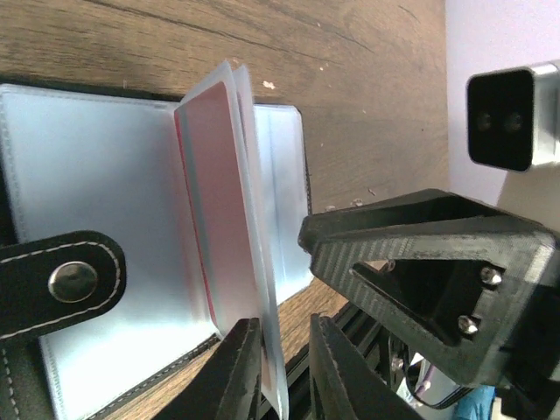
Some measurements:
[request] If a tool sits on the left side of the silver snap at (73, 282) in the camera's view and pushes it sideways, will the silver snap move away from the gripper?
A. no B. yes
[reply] A.
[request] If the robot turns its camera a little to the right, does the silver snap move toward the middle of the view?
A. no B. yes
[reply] A.
